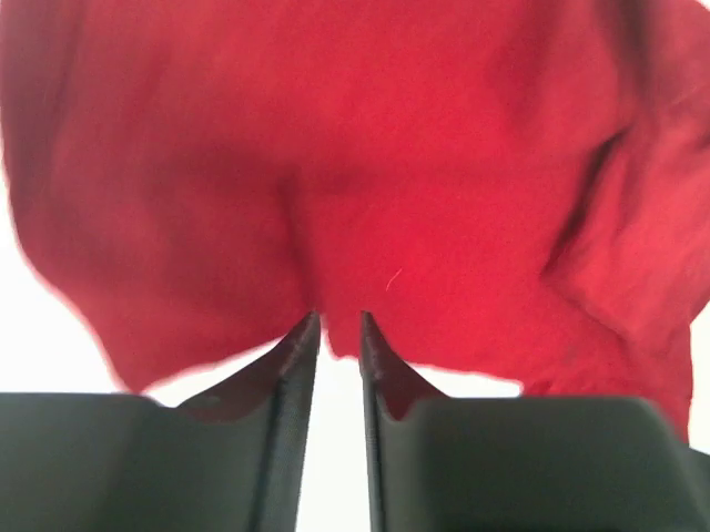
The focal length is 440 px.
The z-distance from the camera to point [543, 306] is 12.9 inches.
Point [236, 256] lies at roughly 8.4 inches from the camera.
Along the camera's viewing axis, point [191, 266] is 8.1 inches out.
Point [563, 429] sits 1.3 inches from the camera.
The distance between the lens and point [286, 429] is 3.1 inches.
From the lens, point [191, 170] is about 7.6 inches away.
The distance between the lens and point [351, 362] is 10.6 inches.
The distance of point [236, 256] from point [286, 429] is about 5.8 inches.
